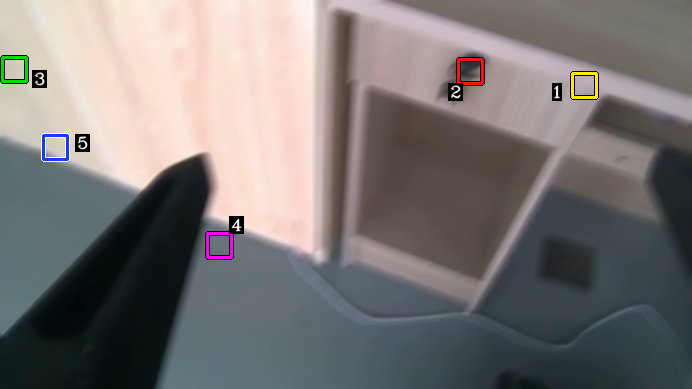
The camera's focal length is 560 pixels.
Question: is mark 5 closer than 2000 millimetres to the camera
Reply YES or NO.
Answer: YES

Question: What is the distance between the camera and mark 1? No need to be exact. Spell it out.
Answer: five hundred forty-eight millimetres

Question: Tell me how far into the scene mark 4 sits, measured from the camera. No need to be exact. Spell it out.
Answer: one thousand one hundred seventy-two millimetres

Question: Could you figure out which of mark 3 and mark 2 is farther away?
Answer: mark 3

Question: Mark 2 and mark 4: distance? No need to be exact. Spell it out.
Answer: seven hundred forty-two millimetres

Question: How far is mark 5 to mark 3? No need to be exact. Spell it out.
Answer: two hundred two millimetres

